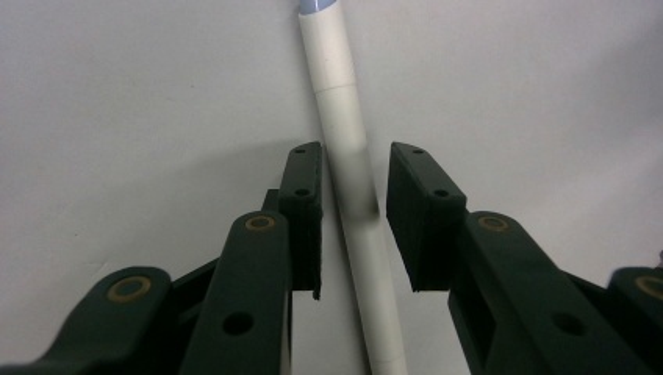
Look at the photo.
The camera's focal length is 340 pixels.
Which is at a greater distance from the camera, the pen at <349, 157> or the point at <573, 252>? The point at <573, 252>.
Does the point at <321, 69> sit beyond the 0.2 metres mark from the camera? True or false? False.
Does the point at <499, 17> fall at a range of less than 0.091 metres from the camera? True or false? False.
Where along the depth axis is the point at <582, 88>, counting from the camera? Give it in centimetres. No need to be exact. 13 centimetres.
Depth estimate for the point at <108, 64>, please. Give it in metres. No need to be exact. 0.09 metres.
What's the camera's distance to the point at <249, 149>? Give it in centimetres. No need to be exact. 11 centimetres.
